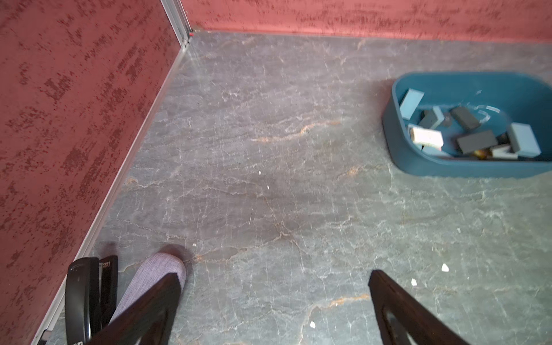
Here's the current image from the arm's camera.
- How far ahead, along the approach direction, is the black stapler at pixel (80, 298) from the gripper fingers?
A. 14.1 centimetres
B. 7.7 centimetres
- B. 7.7 centimetres
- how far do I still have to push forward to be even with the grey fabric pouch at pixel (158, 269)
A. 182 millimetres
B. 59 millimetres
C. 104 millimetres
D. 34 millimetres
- C. 104 millimetres
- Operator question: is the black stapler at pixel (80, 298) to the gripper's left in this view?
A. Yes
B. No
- A. Yes
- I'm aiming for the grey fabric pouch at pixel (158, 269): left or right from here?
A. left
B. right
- A. left
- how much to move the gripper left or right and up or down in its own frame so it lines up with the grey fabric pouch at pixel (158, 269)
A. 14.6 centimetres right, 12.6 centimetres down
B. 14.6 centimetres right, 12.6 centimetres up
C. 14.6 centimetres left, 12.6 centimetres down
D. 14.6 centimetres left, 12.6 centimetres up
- C. 14.6 centimetres left, 12.6 centimetres down
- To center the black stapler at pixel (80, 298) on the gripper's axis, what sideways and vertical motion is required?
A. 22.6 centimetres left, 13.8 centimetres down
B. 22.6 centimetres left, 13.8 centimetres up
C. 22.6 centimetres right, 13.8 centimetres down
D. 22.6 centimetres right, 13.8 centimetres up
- A. 22.6 centimetres left, 13.8 centimetres down
